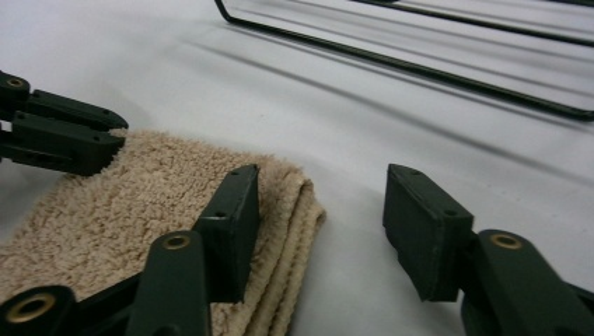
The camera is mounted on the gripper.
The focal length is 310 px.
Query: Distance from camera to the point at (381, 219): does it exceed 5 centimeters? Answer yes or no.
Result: Yes.
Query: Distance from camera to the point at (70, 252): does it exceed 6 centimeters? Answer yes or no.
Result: Yes.
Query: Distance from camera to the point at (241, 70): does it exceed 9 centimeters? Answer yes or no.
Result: Yes.
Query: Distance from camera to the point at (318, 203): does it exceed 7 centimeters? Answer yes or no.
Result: Yes.
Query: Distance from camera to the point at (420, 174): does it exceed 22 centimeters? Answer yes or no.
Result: No.
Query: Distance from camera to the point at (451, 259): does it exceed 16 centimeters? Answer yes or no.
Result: No.
